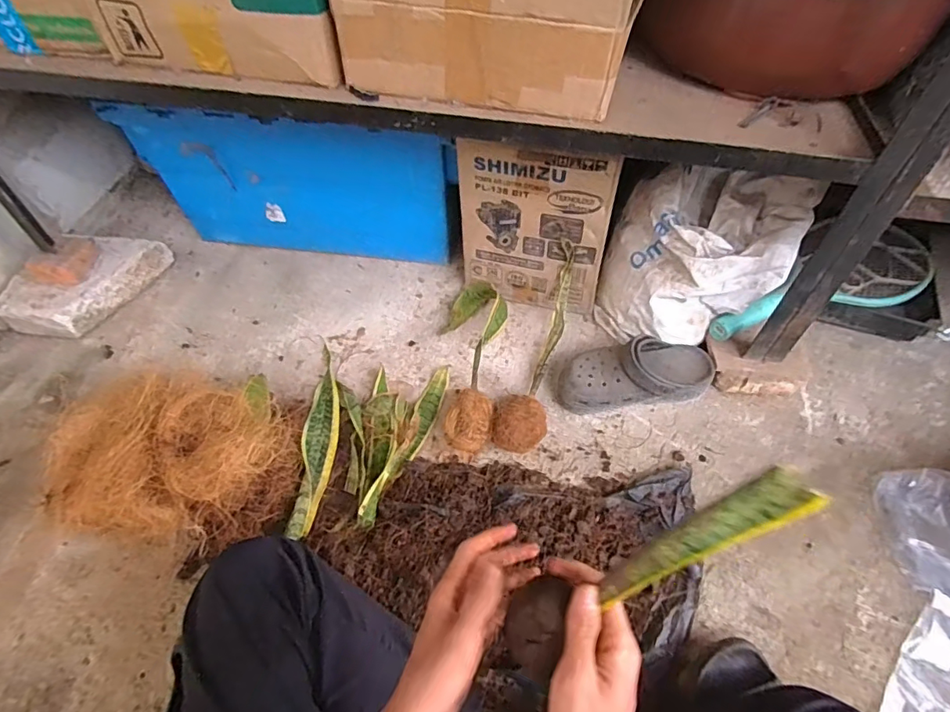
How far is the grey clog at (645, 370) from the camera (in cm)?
79.0
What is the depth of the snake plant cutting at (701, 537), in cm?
29.6
